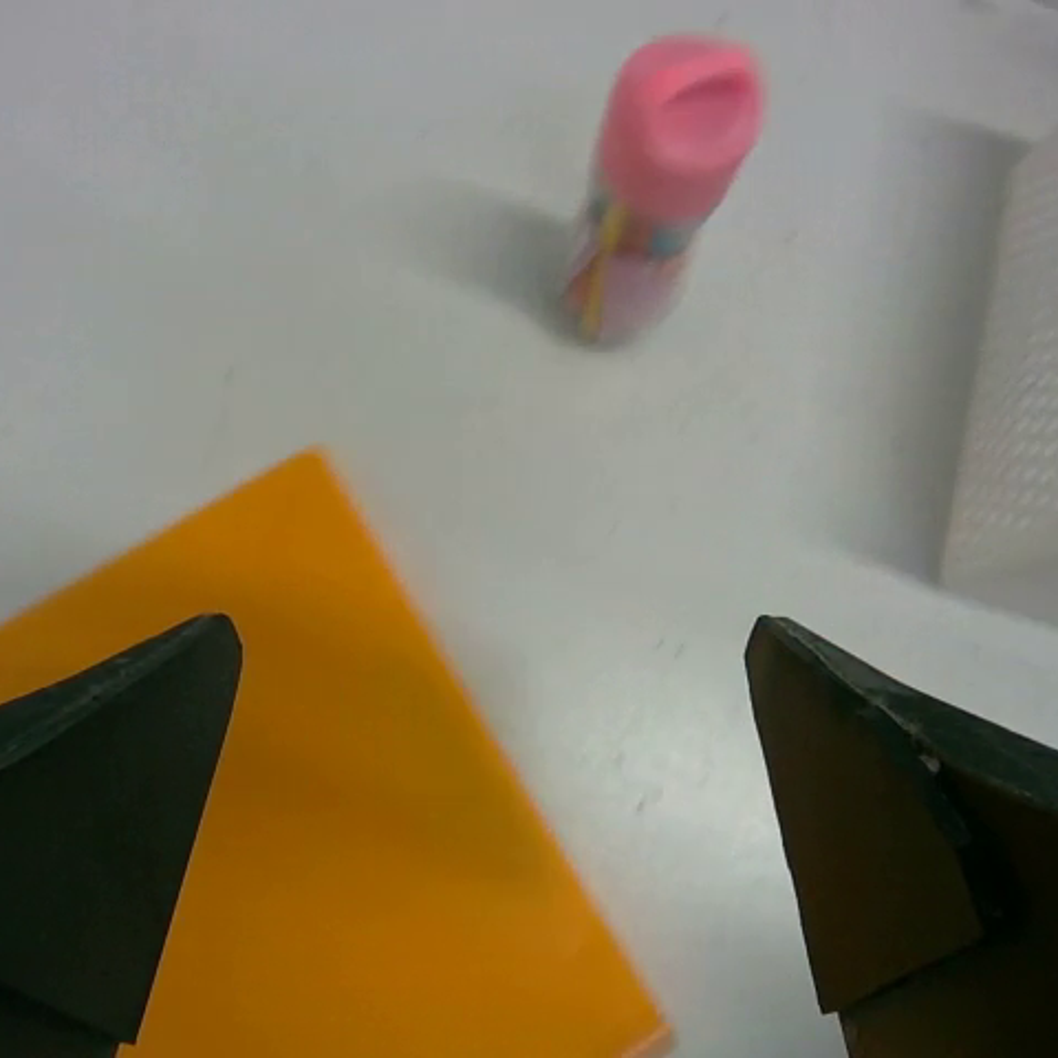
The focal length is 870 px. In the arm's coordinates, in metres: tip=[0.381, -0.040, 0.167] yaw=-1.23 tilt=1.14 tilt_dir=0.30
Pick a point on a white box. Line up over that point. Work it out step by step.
White box: pixel (1048, 545)
Spot straight below the gripper: (472, 701)
Error right in the picture ≈ 0.179 m
Error up in the picture ≈ 0.044 m
Picture right, in the arm's axes = (cos(yaw), sin(yaw)) = (cos(-1.23), sin(-1.23)) = (0.334, -0.942)
Picture up, in the arm's axes = (-sin(yaw), cos(yaw)) = (0.942, 0.334)
Move = error right * picture right + error up * picture up = 0.179 * (0.334, -0.942) + 0.044 * (0.942, 0.334) = (0.101, -0.154) m
Goal = tip + move = (0.381, -0.040) + (0.101, -0.154) = (0.482, -0.194) m
Distance to move = sqrt(0.101^2 + (-0.154)^2) = 0.184 m
Lined up to begin with (within 0.02 m)? 0.184 >= 0.02, so no
